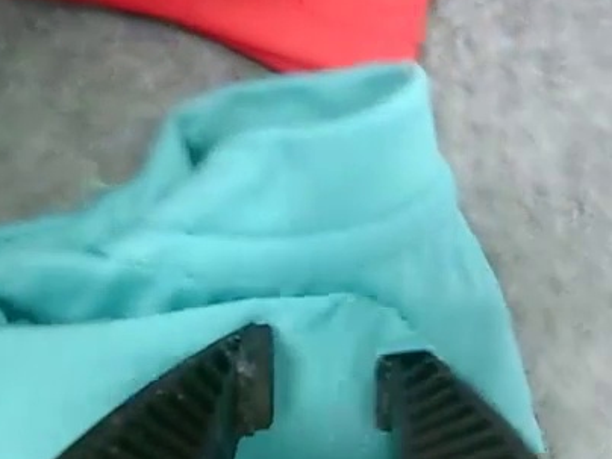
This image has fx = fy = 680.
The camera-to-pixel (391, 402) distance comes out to 10.9cm.
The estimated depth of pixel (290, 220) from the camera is 11.9cm.
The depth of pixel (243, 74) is 14.4cm.
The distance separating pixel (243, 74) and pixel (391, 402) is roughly 7.4cm.
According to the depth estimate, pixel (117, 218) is 12.3cm from the camera.
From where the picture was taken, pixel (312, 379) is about 12.3cm away.
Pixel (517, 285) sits 16.5cm from the camera.
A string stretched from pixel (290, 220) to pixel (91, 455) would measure 4.9cm.
